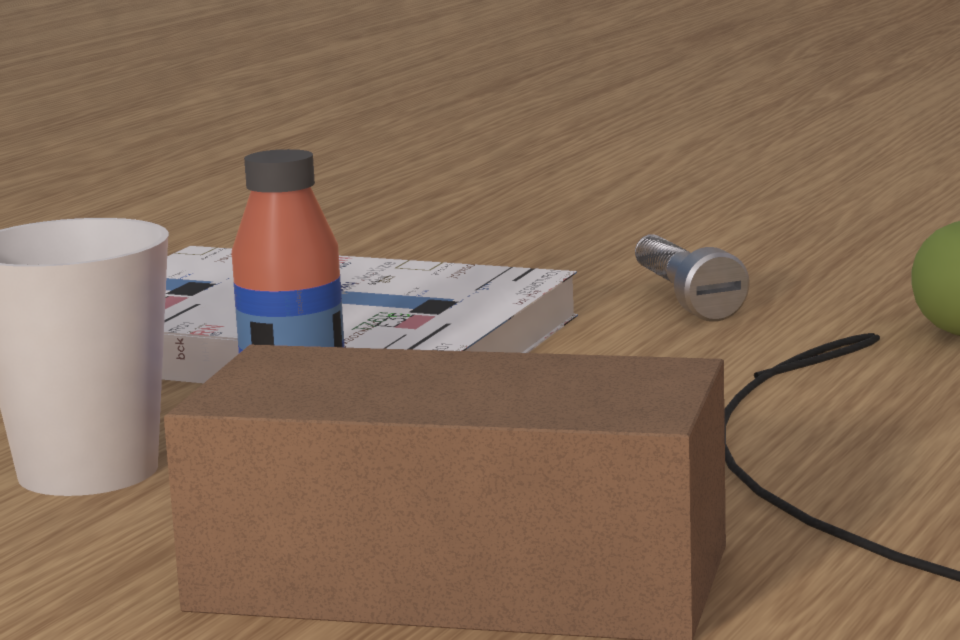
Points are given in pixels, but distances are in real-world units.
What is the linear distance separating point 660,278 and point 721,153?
36.0cm

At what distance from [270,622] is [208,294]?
38.7 centimetres

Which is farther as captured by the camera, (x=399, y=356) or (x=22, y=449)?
(x=22, y=449)

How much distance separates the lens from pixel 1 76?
2.08 metres

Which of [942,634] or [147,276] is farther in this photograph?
[147,276]

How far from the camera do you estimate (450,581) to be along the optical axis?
2.514 feet

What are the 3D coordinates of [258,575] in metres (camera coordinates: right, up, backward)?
(-0.081, -0.094, -0.784)

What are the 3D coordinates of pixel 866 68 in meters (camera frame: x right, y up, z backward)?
(0.346, 0.225, -1.911)

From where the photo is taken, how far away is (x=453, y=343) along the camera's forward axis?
103.5 cm

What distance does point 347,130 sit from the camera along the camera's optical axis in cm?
172.5

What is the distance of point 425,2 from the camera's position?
248.7cm

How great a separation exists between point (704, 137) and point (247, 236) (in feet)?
2.51

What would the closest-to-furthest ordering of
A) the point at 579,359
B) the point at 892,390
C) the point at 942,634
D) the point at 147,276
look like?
the point at 942,634 < the point at 579,359 < the point at 147,276 < the point at 892,390

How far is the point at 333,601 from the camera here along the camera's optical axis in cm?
78.0

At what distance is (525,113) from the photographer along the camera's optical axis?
1.77m

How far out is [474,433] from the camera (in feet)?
2.45

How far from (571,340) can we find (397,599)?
1.205 ft
